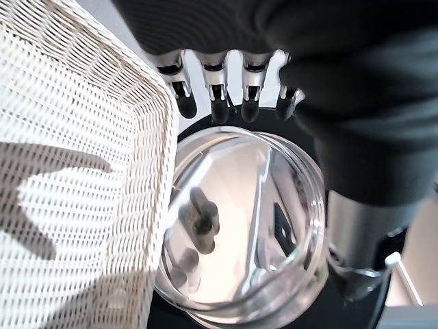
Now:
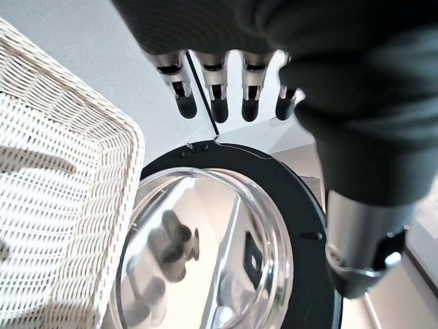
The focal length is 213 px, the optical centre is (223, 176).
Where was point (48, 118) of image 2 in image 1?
[87, 82]
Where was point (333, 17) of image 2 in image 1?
on the gripper
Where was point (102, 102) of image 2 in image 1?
[137, 61]
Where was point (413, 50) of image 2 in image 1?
on the gripper
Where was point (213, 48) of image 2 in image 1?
on the gripper
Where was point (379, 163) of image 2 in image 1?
on the gripper
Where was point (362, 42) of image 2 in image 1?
on the gripper
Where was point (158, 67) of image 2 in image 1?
on the gripper
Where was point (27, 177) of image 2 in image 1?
[75, 139]
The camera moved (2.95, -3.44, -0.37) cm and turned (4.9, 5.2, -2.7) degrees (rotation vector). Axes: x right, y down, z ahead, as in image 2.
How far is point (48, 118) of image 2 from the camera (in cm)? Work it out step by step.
In image 1: (87, 82)
Lens distortion: small
Without the rotation = (87, 82) rotated by (-4.9, -5.2, 2.7) degrees = (68, 91)
Parallax in y = 91 - 118 = -27 px
Pixels from centre = 91 - 176 = -85 px
Depth = (focal length × move down - pixels from centre × move ahead) / parallax = (213 × (-3.44) - (-85) × (-0.37)) / (-27) = (-732.72 - 31.45) / (-27) = -764.17 / (-27) = 28.3 cm
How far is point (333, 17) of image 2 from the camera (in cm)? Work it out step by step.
In image 1: it moves with the camera, so can't triangulate
Depth ≈ 4.6 cm
